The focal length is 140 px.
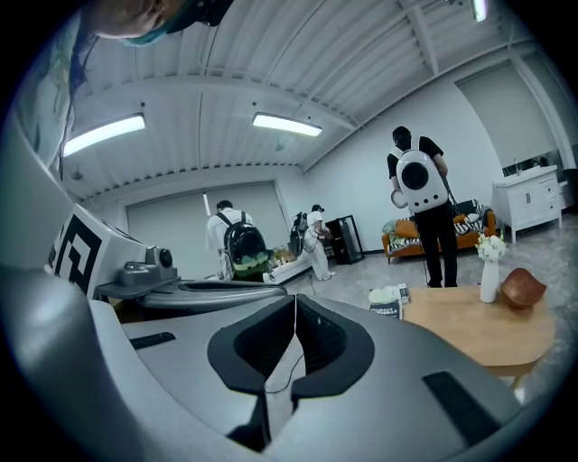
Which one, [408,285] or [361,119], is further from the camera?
[361,119]

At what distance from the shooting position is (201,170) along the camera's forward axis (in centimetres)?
234.9

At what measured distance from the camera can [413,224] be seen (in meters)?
1.867

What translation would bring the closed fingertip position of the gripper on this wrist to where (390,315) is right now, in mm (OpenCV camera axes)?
(482, 371, 424)

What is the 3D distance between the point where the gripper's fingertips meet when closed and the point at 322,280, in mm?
2642

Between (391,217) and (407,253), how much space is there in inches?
37.06

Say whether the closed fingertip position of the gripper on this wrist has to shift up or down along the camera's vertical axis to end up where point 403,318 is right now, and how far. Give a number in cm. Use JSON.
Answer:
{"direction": "down", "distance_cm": 39.0}

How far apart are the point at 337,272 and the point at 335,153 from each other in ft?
8.922

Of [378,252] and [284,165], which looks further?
[284,165]

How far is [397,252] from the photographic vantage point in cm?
178.5

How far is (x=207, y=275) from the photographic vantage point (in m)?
2.375

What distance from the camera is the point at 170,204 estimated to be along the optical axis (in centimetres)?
217.9

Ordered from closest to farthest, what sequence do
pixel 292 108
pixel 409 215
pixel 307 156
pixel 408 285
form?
pixel 408 285 → pixel 292 108 → pixel 409 215 → pixel 307 156

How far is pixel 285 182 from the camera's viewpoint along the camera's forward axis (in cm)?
346.9

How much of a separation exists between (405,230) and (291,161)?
308.6 cm

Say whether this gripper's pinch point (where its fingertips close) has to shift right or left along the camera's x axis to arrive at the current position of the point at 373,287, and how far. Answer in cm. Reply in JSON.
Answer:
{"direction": "right", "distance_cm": 106.4}

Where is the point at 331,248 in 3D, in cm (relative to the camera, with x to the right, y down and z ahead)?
(94.1, 46.7, 340.4)

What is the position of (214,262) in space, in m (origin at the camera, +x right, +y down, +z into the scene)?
(-1.633, 0.645, 2.489)

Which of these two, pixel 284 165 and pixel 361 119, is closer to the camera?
pixel 361 119

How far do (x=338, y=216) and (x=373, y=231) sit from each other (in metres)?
0.948

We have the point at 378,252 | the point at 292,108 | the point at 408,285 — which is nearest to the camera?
the point at 408,285

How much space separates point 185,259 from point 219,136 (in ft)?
7.615

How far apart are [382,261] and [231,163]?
365.7 centimetres

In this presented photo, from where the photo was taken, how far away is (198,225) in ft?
8.025

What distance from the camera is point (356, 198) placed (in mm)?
2866

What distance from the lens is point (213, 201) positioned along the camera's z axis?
2676mm

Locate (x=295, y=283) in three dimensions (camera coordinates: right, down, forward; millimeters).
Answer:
(14, 1133, 2773)
